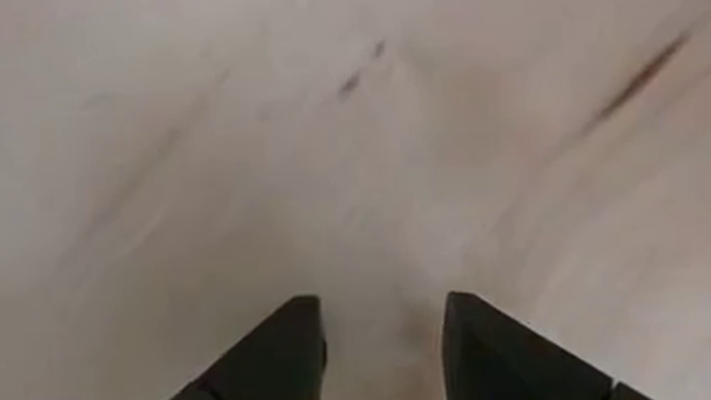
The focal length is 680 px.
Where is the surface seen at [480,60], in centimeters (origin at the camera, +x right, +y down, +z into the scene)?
(1.9, -2.2, 10.8)

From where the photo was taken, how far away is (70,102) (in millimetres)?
92

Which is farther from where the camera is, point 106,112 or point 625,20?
point 625,20

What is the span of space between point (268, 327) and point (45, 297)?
0.032m

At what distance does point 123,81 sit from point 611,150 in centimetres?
7.7

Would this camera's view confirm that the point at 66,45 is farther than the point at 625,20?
No

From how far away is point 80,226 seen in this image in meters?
0.092

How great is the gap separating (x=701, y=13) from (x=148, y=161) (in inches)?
3.68

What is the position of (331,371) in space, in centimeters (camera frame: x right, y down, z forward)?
(-0.4, 2.6, 10.3)

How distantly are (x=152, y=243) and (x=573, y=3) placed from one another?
0.248 ft

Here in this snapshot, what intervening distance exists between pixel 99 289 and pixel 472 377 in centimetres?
5.2

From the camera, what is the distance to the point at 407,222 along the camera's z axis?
0.105 m

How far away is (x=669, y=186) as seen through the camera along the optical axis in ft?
0.384

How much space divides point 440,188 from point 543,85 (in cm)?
2.4

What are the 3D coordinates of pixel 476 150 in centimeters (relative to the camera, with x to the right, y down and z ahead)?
(1.8, -0.8, 10.8)

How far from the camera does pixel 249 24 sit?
0.098 m

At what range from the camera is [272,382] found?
0.243 feet

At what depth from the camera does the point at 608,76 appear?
114 millimetres

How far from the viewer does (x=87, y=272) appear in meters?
0.093

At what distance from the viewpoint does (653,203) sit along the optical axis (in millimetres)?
116
